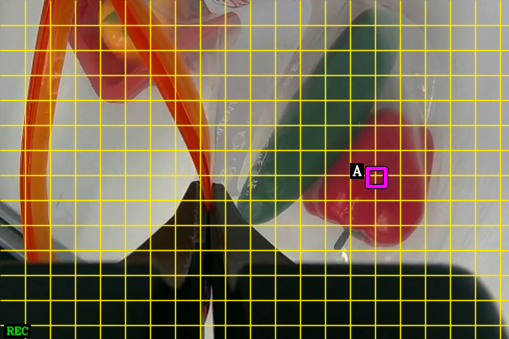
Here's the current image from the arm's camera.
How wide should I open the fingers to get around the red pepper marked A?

About 2.6 inches.

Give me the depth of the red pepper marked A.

It's about 10.5 inches away.

